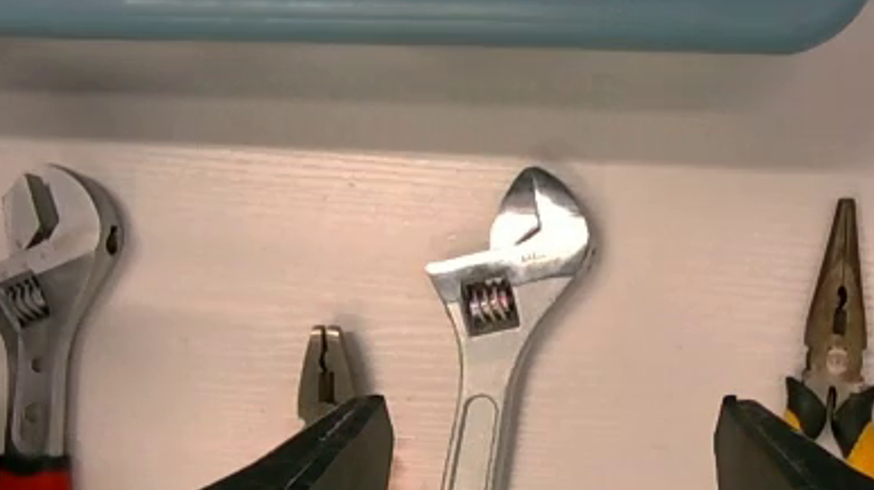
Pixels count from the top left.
In image terms, to be aligned with the gripper, the yellow pliers seen at (829, 391) must travel to the left.
The silver adjustable wrench seen at (62, 217), as compared with the silver spanner seen at (497, 294), is found further to the left in the image.
For the silver spanner seen at (497, 294) versus the yellow pliers seen at (829, 391) in the camera frame, the vertical direction is up.
